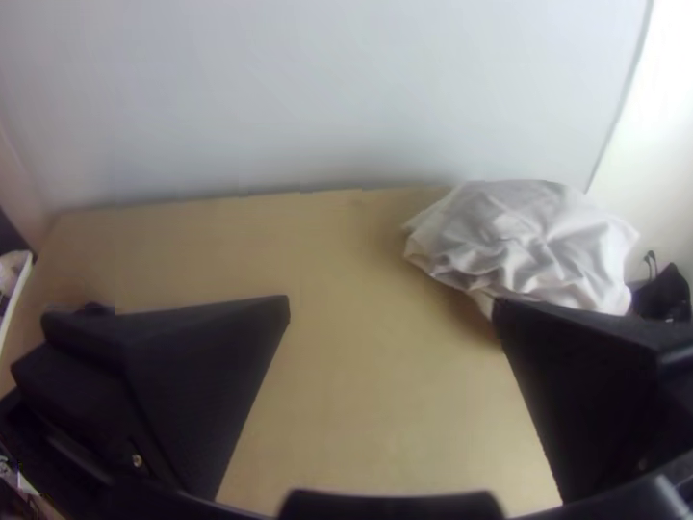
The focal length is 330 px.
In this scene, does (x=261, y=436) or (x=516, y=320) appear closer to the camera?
(x=516, y=320)

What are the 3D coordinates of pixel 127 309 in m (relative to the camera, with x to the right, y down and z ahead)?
(-0.399, 0.100, 0.499)

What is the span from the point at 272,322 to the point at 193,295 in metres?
0.468

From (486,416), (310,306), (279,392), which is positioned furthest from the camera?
(310,306)

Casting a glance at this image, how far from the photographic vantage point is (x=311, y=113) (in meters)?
0.605

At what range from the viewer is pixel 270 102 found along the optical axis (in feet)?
1.920

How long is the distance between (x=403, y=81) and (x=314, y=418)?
0.569 m

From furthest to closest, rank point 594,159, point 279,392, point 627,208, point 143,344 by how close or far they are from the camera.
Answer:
point 627,208
point 594,159
point 279,392
point 143,344

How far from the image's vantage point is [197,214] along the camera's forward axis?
62.2 centimetres

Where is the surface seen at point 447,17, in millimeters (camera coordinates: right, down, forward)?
(159, -409, 431)

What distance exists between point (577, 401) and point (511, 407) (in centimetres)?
35.9

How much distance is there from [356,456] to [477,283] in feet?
0.851

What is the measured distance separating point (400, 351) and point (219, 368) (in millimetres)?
369

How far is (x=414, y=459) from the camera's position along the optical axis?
1.088ft

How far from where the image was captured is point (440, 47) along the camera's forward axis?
47.9 centimetres

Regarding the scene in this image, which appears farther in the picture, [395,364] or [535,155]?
[535,155]

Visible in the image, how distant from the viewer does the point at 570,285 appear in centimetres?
31.2

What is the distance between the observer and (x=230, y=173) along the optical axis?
2.390 ft

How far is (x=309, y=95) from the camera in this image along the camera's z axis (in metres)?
0.573

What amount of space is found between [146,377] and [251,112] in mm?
655

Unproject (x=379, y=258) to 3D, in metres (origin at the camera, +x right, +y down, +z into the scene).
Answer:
(0.051, -0.002, 0.510)

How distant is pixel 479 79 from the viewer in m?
0.520

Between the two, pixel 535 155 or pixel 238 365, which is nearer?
pixel 238 365
